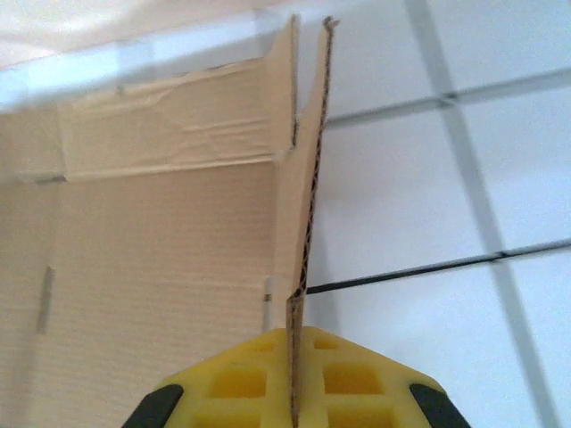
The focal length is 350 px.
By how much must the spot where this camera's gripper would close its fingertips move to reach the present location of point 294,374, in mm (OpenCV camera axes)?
(0, -5, -27)

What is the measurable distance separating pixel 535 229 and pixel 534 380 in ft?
0.261

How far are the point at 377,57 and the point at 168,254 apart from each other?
185mm

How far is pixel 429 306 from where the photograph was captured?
0.193m

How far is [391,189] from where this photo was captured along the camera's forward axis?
8.27 inches

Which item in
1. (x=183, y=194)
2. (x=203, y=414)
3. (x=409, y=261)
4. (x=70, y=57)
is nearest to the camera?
(x=203, y=414)

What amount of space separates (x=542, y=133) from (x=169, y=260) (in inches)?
9.30

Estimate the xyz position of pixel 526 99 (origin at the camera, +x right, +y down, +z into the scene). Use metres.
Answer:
(0.148, -0.073, 0.214)

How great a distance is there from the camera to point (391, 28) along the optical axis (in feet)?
0.773

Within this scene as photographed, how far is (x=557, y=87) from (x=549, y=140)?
0.036 meters

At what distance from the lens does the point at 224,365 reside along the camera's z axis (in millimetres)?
71

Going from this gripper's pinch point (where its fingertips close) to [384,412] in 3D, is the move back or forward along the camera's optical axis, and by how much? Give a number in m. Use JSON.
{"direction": "back", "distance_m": 0.036}

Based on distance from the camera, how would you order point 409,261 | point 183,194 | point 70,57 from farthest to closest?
point 70,57 → point 183,194 → point 409,261

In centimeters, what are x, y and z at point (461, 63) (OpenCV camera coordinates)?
(11.3, -9.9, 22.4)

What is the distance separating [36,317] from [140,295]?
0.227ft

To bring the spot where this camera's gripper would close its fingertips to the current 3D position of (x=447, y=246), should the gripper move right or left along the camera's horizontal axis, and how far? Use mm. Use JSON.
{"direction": "right", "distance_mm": 90}

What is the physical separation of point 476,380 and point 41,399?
0.244m

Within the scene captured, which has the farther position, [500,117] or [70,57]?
[70,57]

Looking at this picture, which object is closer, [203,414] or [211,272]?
[203,414]

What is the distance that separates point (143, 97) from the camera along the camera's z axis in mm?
244

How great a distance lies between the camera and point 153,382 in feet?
0.647

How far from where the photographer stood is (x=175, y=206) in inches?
8.67

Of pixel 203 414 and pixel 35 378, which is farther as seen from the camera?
pixel 35 378

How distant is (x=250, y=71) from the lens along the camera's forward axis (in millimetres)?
234

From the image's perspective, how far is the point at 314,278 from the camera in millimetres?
203

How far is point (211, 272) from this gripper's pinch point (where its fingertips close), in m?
0.122

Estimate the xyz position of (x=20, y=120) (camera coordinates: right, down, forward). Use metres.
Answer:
(-0.191, -0.070, 0.251)
